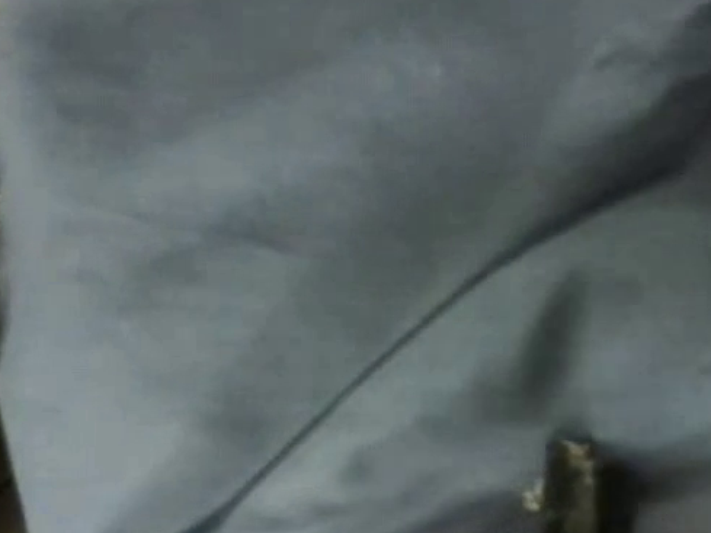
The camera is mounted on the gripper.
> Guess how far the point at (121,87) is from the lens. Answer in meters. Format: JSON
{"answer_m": 0.170}
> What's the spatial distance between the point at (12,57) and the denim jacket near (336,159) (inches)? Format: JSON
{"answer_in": 2.1}
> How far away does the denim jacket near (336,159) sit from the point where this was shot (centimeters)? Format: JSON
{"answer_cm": 15.8}
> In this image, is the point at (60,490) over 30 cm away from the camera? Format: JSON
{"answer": false}
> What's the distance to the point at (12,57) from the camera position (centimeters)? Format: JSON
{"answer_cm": 17.6}
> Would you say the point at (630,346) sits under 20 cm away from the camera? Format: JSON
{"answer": true}
